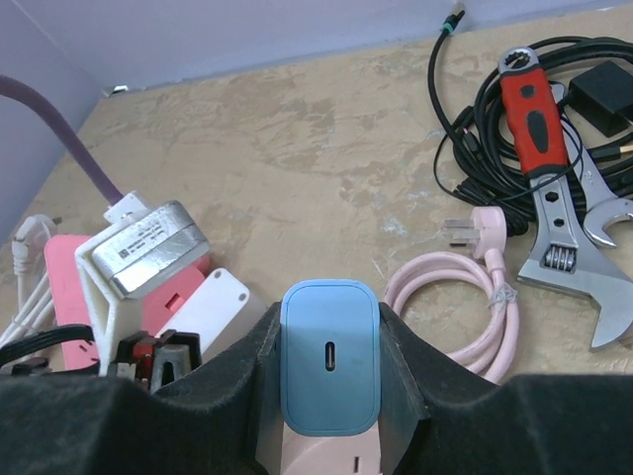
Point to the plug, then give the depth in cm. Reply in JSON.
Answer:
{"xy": [327, 357], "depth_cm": 11.9}

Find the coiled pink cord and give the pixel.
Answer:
(458, 308)

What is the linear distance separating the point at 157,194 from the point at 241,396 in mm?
463

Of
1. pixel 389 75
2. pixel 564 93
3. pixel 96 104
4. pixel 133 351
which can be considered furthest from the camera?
pixel 96 104

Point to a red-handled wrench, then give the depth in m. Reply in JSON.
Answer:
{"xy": [554, 189], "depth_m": 0.290}

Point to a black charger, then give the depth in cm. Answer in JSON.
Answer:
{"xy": [615, 97], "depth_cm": 29.8}

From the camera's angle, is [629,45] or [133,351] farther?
[629,45]

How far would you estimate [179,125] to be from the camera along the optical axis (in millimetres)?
564

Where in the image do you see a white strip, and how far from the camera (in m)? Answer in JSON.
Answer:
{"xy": [208, 308], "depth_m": 0.341}

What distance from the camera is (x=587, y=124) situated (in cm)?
32.4

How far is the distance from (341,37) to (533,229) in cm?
35.0

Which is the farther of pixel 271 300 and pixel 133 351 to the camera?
pixel 271 300

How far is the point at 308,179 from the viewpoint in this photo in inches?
16.39

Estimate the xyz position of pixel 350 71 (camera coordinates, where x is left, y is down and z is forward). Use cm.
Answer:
(-3.8, -18.5, 48.0)

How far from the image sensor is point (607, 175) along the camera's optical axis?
0.940 ft

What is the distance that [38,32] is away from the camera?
653 millimetres

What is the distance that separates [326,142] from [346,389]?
1.134ft

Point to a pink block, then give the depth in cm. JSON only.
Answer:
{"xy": [69, 287], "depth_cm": 37.2}

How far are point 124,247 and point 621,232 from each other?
0.295m

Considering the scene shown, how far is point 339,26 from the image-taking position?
0.516 meters

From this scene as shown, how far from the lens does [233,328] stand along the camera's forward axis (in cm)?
33.0

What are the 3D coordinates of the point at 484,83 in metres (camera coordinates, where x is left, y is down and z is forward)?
(-0.148, -0.136, 0.373)

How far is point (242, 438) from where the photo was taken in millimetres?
77
